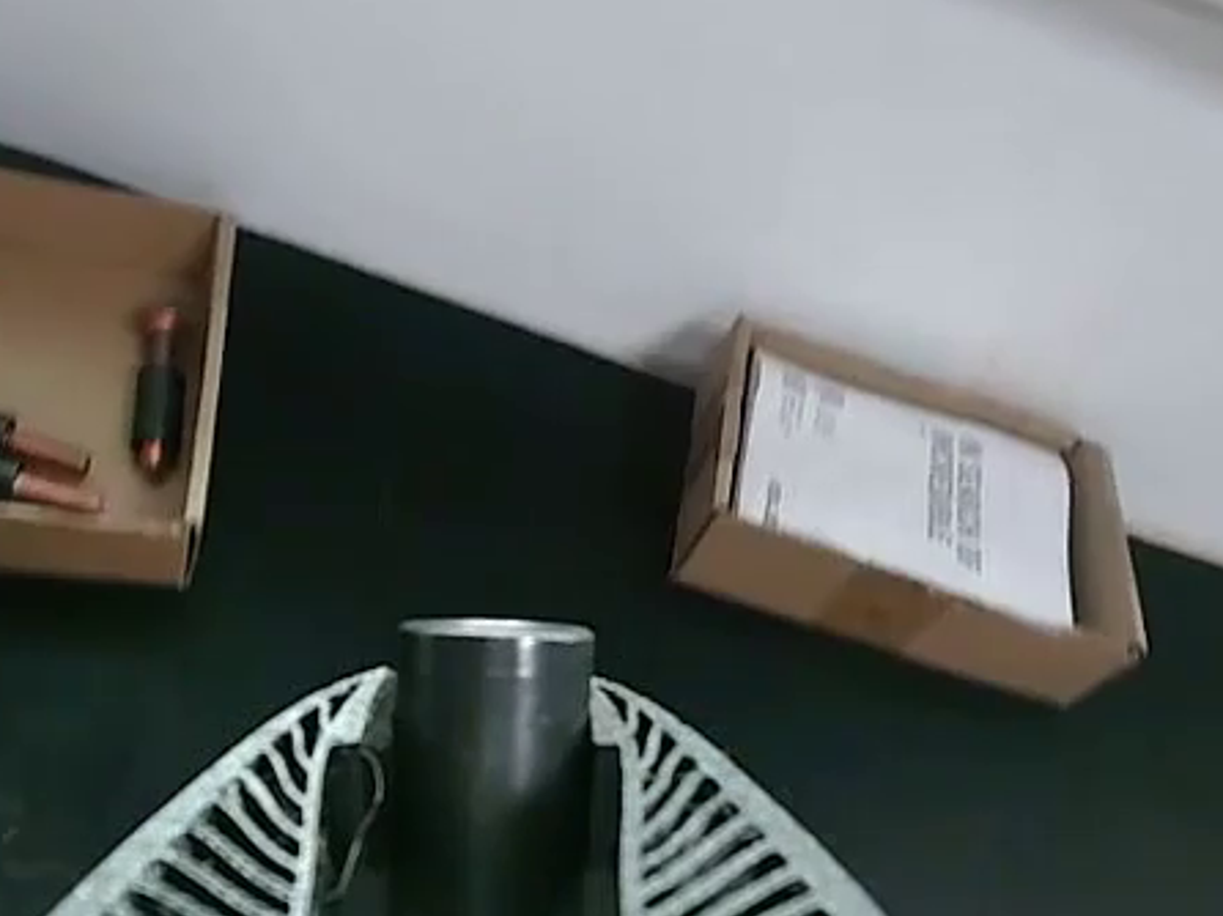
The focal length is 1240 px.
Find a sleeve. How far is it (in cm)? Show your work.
Position in the image: (497, 829)
Endpoints: (387, 817), (592, 832)
Apparent size = sqrt((592 - 387)**2 + (832 - 817)**2) = 206 px
Actual size ~ 2.0 cm
Depth = focal length * actual size / apparent size = 1240 * 2.0 / 206 = 12.0 cm
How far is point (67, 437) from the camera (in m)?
0.484
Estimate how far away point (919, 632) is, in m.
0.517
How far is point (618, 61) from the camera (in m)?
0.482
